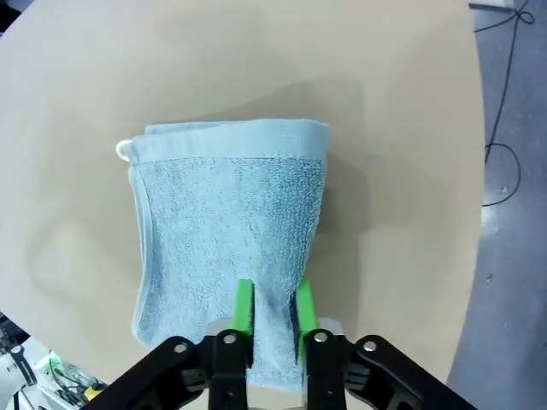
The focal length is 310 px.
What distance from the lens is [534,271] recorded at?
884 millimetres

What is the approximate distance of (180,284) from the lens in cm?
22.6

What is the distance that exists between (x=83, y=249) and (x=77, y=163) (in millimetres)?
99

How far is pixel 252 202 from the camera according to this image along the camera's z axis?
186 millimetres

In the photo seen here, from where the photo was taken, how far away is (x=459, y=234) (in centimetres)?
17.6

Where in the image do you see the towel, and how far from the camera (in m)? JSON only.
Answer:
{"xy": [227, 205], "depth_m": 0.197}

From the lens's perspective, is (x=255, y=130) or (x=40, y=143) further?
(x=40, y=143)

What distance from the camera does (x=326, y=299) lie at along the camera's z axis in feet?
0.715

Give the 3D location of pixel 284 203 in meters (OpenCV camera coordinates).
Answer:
(0.005, -0.004, 0.175)

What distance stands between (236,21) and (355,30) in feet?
0.277

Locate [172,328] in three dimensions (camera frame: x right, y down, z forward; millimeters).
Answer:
(-83, 94, 228)

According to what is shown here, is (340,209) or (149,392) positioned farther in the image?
(340,209)

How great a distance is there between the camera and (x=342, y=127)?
0.187m

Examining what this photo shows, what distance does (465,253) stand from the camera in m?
0.177

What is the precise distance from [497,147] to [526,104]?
0.684 feet

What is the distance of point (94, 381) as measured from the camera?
2.166 ft

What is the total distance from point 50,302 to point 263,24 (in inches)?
18.71

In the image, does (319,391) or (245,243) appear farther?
(245,243)
